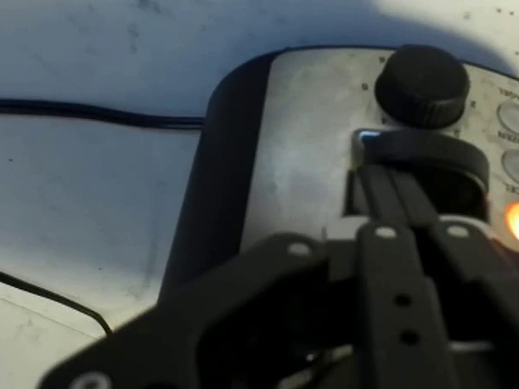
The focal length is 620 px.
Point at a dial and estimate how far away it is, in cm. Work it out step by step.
Position in the image: (423, 85)
Opposite edges: (379, 75), (466, 99)
Size in pixels = √((466 - 379)² + (99 - 75)²) = 90 px
Actual size ≈ 2.8 cm
Distance from the camera = focal length × actual size / size in pixels = 620 × 2.8 / 90 = 19.3 cm
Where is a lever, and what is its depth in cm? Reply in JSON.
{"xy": [452, 153], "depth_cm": 17.7}
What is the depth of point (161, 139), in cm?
29.6
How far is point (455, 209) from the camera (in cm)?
18.4
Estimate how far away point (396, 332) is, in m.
0.089
